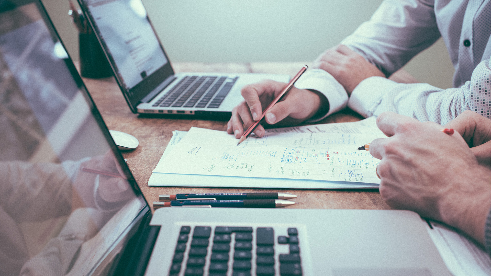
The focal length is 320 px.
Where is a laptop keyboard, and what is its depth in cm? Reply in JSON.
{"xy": [196, 92], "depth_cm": 58.4}
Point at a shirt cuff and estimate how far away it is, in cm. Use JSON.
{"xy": [325, 89], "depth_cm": 52.8}
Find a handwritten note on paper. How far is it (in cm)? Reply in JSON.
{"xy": [275, 154], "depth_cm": 40.2}
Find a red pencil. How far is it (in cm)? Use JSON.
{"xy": [442, 130], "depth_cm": 32.0}
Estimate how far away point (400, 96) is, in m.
0.494
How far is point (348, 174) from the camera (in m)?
0.363
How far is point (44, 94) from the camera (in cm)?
24.3
